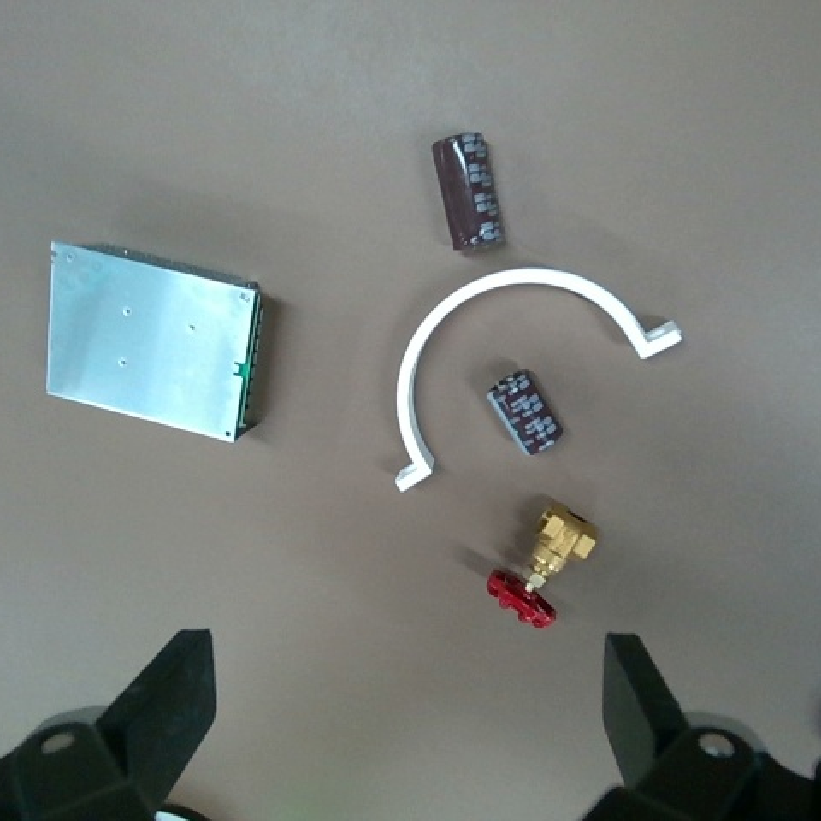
Right now, the dark electrolytic capacitor located at (x=462, y=158) is 0.291 metres from the gripper tips.
In the pointing direction, the distance still to close between the jaws and the grey metal box located at (x=154, y=337) is 0.251 metres.
Taken left-right from the claw, the white clamp located at (x=662, y=337) is located 0.134 metres right.
The gripper is lined up with the grey metal box located at (x=154, y=337) once it moves 0.172 metres left and 0.090 metres up.
